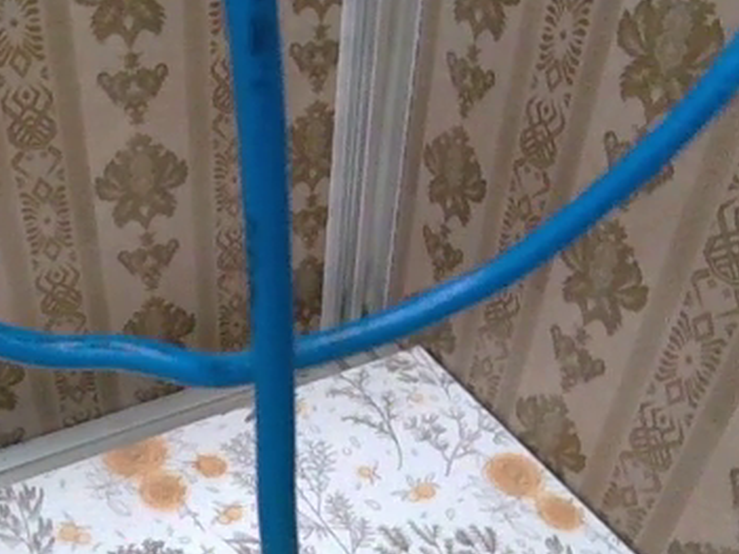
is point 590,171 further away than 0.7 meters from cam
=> No.
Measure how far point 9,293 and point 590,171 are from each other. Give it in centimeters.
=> 39.3
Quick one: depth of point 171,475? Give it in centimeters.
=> 55.1
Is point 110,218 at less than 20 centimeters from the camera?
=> No.
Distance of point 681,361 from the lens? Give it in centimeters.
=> 47.8
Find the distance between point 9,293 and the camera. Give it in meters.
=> 0.559
